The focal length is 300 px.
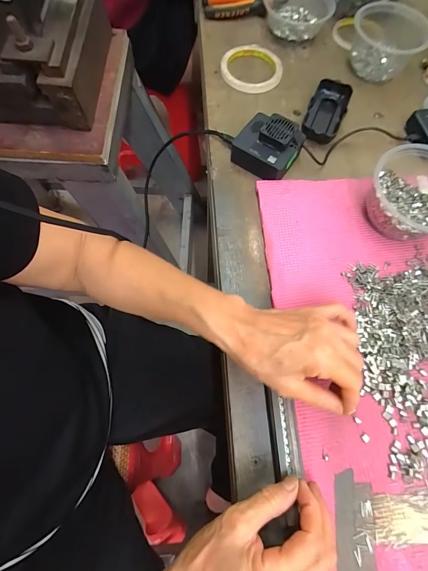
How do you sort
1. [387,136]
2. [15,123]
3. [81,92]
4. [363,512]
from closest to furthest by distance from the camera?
1. [363,512]
2. [387,136]
3. [15,123]
4. [81,92]

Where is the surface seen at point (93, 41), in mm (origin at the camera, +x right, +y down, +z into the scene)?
(-188, -381, 461)

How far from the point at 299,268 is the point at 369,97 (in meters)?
0.328

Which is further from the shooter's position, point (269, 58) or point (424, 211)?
point (269, 58)

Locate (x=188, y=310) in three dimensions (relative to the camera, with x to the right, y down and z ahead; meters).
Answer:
(-0.023, 0.023, 0.277)

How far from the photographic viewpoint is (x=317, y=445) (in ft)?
0.969

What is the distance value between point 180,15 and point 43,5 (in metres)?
0.477

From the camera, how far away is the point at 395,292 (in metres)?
0.340

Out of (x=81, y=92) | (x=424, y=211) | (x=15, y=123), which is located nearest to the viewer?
(x=424, y=211)

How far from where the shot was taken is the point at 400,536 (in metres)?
0.272

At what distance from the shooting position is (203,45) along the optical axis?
1.623ft

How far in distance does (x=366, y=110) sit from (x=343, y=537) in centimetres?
53.8

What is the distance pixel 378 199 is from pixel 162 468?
780mm

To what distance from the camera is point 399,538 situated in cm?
27.1

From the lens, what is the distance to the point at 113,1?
2.091 ft

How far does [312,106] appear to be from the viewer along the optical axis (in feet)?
1.411

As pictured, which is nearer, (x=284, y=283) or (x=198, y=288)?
(x=198, y=288)

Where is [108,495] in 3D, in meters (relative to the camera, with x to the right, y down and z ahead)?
(-0.165, 0.328, 0.477)

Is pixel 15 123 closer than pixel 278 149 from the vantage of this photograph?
No

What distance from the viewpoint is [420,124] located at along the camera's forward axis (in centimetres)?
42.1

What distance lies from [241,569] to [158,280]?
0.234m

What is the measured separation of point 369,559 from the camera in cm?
26.6

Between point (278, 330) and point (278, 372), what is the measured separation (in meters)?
0.035
